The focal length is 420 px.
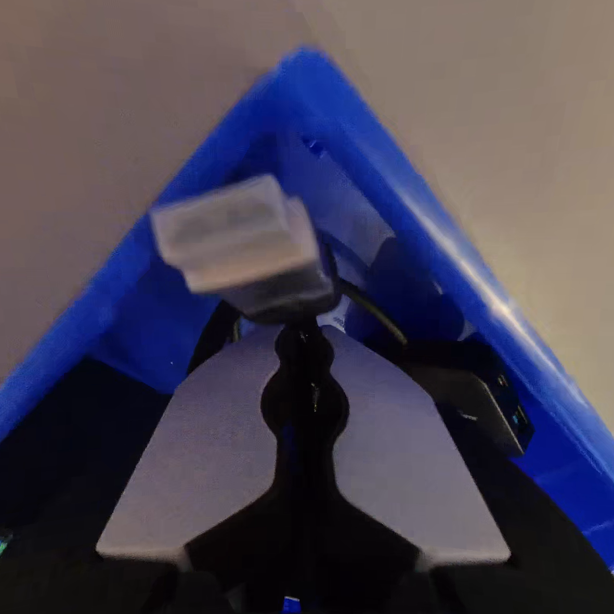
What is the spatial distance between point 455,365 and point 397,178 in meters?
0.10

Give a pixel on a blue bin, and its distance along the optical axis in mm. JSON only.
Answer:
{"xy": [483, 272], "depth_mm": 76}

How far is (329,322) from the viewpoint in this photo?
17.8 cm

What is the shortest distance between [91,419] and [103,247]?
67 millimetres

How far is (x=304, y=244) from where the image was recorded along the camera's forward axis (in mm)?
82

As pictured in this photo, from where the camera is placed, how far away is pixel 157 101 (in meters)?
0.13

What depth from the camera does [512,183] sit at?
0.16m

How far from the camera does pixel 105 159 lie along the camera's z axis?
0.14 metres

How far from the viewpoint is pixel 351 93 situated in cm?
6.6

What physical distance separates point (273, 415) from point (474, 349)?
0.09m

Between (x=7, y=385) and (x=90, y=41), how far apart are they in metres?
0.09

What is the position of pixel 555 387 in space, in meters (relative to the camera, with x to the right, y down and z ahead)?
(0.053, 0.018, 0.087)

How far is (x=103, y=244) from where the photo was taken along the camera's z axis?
154 mm

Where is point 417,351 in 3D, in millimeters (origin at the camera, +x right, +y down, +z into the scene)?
(42, 19, 159)

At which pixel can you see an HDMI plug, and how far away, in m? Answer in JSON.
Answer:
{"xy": [239, 245], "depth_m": 0.079}

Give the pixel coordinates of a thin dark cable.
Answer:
[375,310]

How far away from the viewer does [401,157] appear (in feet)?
0.23
